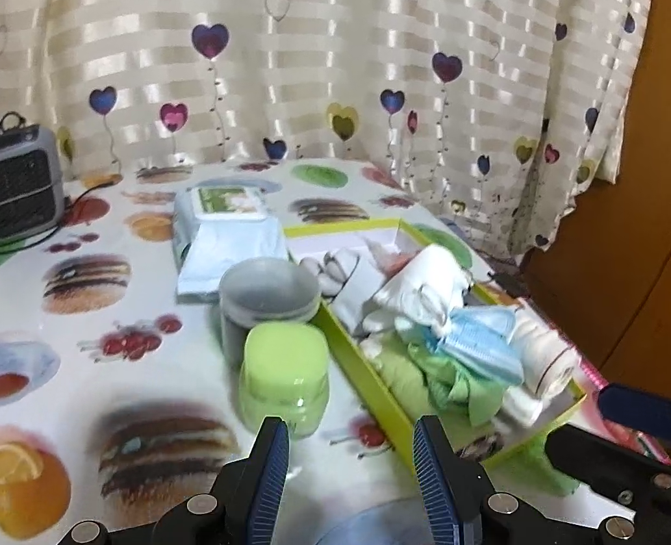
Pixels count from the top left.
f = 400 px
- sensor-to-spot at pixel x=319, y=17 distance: 58.2 cm
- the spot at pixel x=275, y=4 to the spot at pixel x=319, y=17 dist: 8.8 cm
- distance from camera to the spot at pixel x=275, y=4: 52.6 cm
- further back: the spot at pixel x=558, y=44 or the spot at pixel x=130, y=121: the spot at pixel x=558, y=44
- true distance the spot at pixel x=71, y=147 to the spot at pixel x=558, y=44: 101.6 cm
